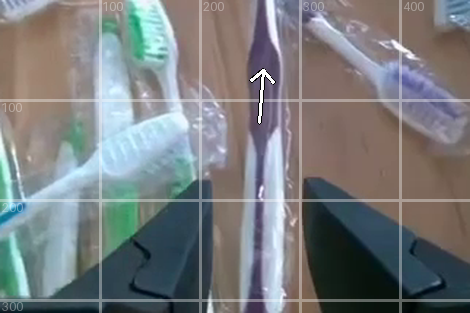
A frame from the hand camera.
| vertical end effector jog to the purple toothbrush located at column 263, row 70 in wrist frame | up by 1.0 cm |
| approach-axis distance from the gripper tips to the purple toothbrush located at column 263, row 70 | 7.0 cm |
